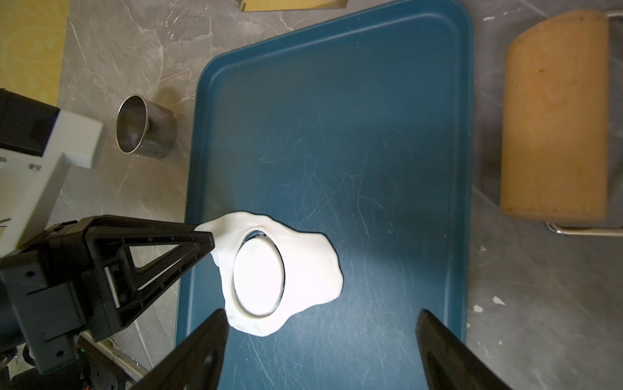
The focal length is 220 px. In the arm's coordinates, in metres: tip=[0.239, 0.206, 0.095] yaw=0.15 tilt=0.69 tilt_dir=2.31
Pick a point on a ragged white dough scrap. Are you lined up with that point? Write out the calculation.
Ragged white dough scrap: at (312, 274)
Spot straight below the gripper: (364, 276)
Offset right in the image ≈ -0.044 m
Offset up in the image ≈ -0.002 m
Image right, in the arm's axes = (cos(yaw), sin(yaw)) = (cos(0.15), sin(0.15)) = (0.989, 0.149)
Image up, in the arm's axes = (-sin(yaw), cos(yaw)) = (-0.149, 0.989)
Move = offset right × image right + offset up × image up = -0.044 × (0.989, 0.149) + (-0.002) × (-0.149, 0.989) = (-0.043, -0.009) m
New position = tip + move = (0.239, 0.206) + (-0.043, -0.009) = (0.196, 0.197) m
Length of the move = √((-0.043)² + (-0.009)²) = 0.044 m
Lined up (within 0.02 m)? 0.044 ≥ 0.02, so no
